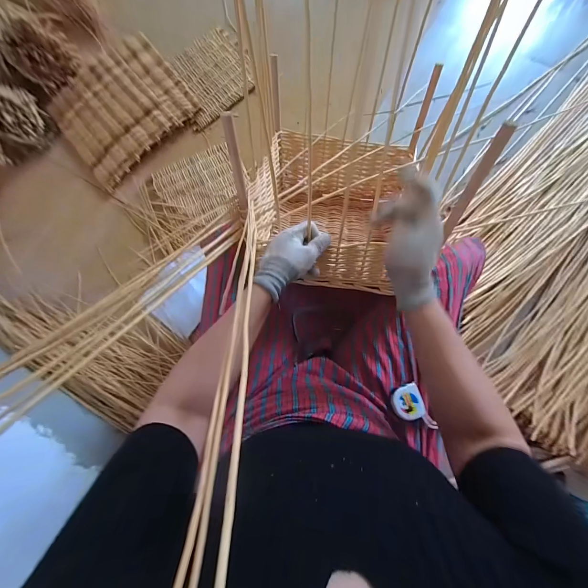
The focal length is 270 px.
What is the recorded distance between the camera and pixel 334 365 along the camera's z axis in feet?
1.656

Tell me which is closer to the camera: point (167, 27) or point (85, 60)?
point (85, 60)

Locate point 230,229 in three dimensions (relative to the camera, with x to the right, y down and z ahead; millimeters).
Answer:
(-101, -103, 428)

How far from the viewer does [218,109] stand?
98.4 cm

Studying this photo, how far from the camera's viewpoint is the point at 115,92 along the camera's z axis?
965 millimetres

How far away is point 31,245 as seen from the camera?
94.9 centimetres

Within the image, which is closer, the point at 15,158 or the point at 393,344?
the point at 393,344

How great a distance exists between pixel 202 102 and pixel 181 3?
2.028 ft

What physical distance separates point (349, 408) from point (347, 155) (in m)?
0.565

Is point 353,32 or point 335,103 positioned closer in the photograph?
point 353,32

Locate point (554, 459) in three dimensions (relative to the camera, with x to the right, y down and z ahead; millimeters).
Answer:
(723, 458, 746)

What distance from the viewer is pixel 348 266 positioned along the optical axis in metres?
0.504

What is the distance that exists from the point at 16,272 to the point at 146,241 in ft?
1.421

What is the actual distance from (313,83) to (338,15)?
4.15 inches

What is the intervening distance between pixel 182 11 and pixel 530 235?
1660 mm

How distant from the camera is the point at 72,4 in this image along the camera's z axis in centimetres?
101.1

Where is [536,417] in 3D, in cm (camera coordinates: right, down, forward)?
(62.3, 31.7, 69.2)

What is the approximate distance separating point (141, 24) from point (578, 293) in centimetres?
188.7

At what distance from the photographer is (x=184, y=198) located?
93.9 centimetres

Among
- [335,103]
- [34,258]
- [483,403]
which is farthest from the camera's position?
[34,258]

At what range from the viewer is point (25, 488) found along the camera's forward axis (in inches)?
19.35

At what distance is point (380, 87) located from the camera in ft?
1.814

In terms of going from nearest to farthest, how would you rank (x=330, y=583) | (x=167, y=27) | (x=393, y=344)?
(x=330, y=583) → (x=393, y=344) → (x=167, y=27)
